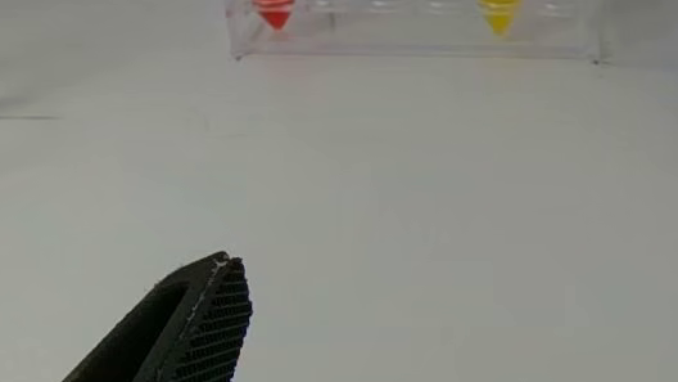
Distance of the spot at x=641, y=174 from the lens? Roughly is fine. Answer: 16 inches
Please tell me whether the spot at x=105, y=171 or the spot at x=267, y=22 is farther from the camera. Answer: the spot at x=267, y=22
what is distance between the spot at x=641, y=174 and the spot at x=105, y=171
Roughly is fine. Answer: 11 inches
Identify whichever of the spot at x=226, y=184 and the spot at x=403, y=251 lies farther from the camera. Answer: the spot at x=226, y=184
